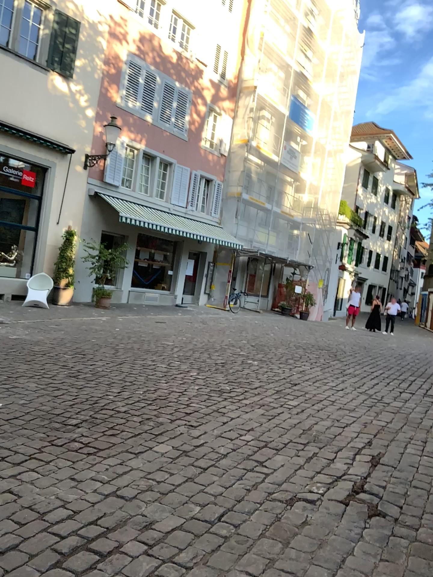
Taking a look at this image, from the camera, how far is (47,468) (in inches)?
119

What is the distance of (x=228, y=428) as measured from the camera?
13.7 feet

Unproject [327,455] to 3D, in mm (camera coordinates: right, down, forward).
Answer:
(851, 1325, 3686)

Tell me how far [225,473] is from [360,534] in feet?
3.14

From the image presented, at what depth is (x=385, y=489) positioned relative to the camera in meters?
3.11

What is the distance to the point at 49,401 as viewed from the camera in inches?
176

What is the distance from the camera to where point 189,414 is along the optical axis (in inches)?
177

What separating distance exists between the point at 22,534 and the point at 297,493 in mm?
1563

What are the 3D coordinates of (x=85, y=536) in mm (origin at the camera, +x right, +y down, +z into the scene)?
(-618, 1210, 2293)

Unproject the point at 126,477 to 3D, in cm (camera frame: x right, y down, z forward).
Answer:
(-55, 121, 298)

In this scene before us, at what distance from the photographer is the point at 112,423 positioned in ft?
13.2

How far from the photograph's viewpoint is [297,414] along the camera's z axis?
4.84m

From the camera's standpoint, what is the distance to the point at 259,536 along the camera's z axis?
2.41m

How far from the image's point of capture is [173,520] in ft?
8.20
